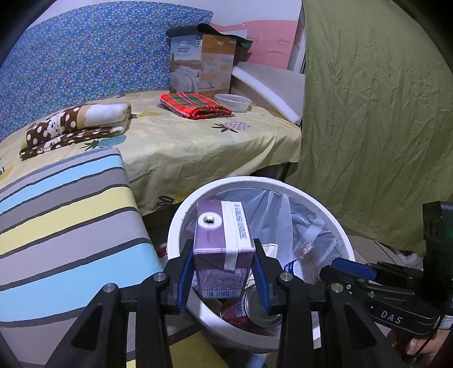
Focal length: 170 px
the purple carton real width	1.4 inches.
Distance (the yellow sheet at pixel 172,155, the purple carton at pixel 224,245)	17.2 inches.
